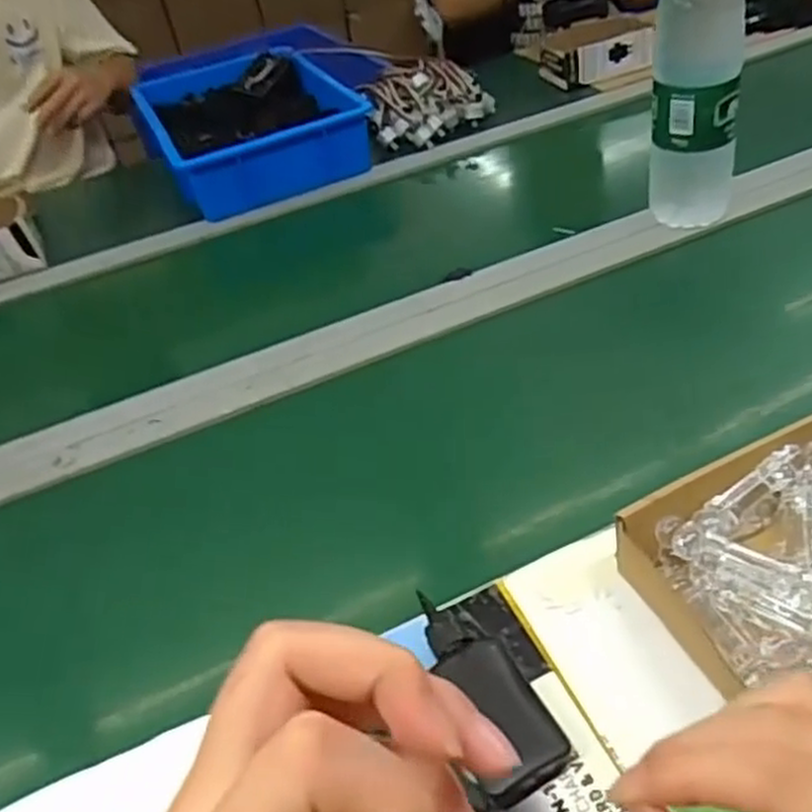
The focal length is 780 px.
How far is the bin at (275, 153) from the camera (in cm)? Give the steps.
Edge pixels: (160, 158), (364, 95)
Real size ≈ 32.7 cm
Size in the image = √((364 - 160)² + (158 - 95)²) = 214 px
Depth = focal length × real size / size in the image = 780 × 32.7 / 214 = 119.2 cm
